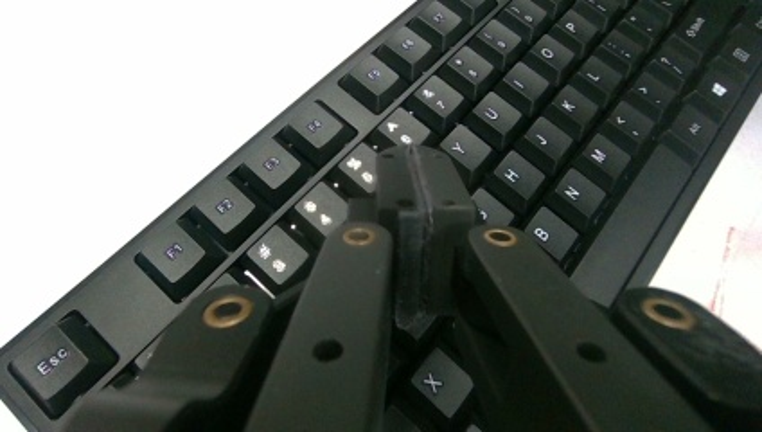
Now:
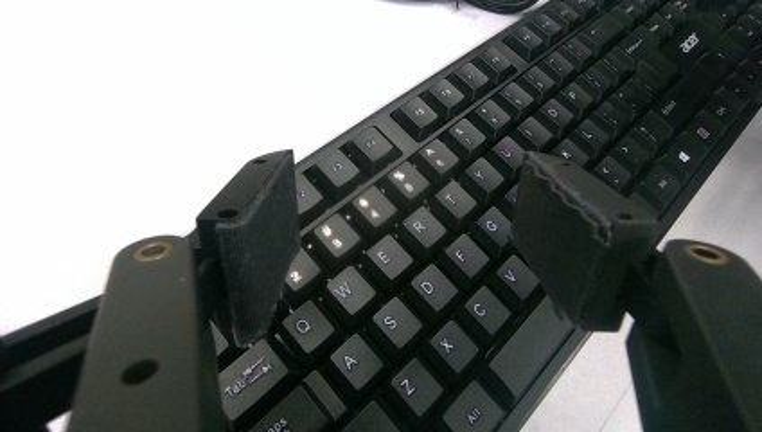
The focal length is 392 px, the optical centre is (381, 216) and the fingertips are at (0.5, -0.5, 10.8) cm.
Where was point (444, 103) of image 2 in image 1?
[407, 58]
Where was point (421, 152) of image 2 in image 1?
[380, 127]
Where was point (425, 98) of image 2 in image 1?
[380, 55]
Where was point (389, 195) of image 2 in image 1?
[343, 190]
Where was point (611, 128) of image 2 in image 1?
[624, 64]
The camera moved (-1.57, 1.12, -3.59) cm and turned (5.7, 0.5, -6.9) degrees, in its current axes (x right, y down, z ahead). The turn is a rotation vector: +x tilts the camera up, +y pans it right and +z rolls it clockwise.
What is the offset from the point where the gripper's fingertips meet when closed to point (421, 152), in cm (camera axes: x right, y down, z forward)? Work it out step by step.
Same point in image 1: (380, 127)
Lens distortion: small
Corrected for the turn = (380, 127) rotated by (-5.7, -0.5, 6.9) degrees = (385, 167)
Disparity in x = 385 - 421 = -36 px
Pixels from centre = 385 - 381 = 4 px
Depth = (focal length * move right - pixels from centre * move ahead) / disparity = (392 * (-1.57) - 4 * (-3.59)) / (-36) = (-615.44 - (-14.36)) / (-36) = -601.08 / (-36) = 16.7 cm
Right of the camera = (x - centre x) * depth / focal length = (421 - 381) * 16.7 / 392 = 1.7 cm
Down from the camera = (y - centre y) * depth / focal length = (152 - 216) * 16.7 / 392 = -2.7 cm
From the fingertips = (right, down, depth) - fingertips = (1.7, -2.7, 16.7) - (0.5, -0.5, 10.8) = (1.2, -2.2, 5.9) cm
Between the fingers? no
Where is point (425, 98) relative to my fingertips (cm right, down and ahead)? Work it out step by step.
Same point in image 1: (380, 55)
Lens distortion: small
Corrected for the turn = (380, 55) rotated by (-5.7, -0.5, 6.9) degrees = (393, 100)
Disparity in x = 393 - 425 = -32 px
Pixels from centre = 393 - 381 = 12 px
Depth = (focal length * move right - pixels from centre * move ahead) / disparity = (392 * (-1.57) - 12 * (-3.59)) / (-32) = (-615.44 - (-43.08)) / (-32) = -572.36 / (-32) = 17.9 cm
Right of the camera = (x - centre x) * depth / focal length = (425 - 381) * 17.9 / 392 = 2.0 cm
Down from the camera = (y - centre y) * depth / focal length = (98 - 216) * 17.9 / 392 = -5.4 cm
From the fingertips = (right, down, depth) - fingertips = (2.0, -5.4, 17.9) - (0.5, -0.5, 10.8) = (1.5, -4.9, 7.1) cm
Between the fingers? no
